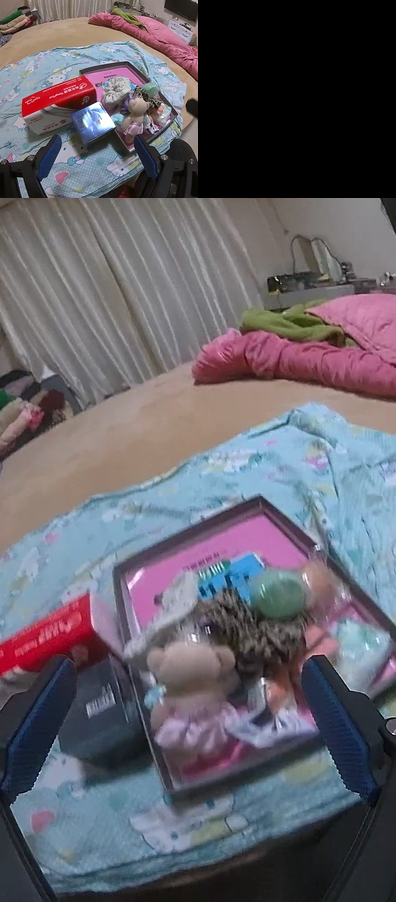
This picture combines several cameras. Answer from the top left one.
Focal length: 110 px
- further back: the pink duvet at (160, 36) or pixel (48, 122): the pink duvet at (160, 36)
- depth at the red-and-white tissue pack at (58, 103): 21 cm
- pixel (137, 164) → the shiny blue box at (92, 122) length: 16 cm
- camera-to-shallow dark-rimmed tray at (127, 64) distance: 44 cm
